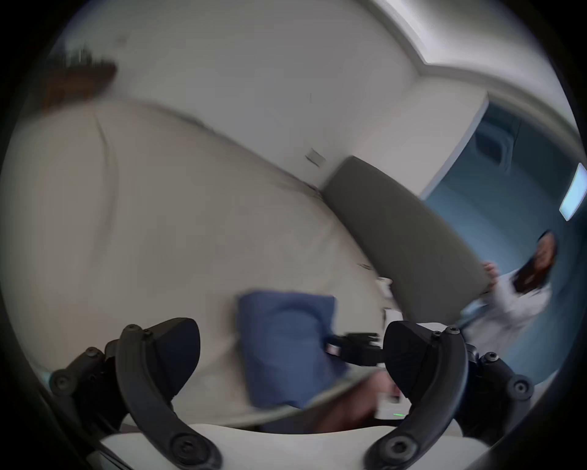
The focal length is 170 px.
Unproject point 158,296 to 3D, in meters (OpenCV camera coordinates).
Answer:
(-0.180, 0.081, 0.177)

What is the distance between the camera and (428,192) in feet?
3.062

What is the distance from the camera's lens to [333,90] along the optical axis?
1070 millimetres

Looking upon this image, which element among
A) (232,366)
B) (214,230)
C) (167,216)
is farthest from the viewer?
(214,230)

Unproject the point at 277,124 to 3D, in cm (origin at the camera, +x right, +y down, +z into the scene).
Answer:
(-12.9, -87.6, 118.0)

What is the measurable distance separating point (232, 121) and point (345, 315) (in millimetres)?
1392

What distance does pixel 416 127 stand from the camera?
102.0 centimetres

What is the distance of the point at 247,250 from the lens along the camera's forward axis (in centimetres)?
38.3

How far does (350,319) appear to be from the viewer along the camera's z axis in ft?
1.511

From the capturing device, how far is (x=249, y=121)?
1109mm

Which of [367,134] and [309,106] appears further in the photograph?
[367,134]

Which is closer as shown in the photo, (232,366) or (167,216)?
(232,366)

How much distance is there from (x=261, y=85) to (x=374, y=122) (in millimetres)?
1067

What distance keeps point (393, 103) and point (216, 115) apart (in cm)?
161.2

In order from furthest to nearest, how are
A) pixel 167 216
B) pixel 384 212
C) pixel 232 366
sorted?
pixel 384 212
pixel 167 216
pixel 232 366

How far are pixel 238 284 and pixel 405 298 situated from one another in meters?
0.847

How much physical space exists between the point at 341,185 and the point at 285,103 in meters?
0.820

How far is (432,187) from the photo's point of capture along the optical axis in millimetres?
910

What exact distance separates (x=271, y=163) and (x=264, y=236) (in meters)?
1.069

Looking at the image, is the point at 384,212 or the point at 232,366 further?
the point at 384,212

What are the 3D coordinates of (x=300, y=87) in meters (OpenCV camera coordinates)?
(0.047, -1.135, 1.015)

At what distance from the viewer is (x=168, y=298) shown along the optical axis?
186mm

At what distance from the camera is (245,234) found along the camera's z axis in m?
0.420
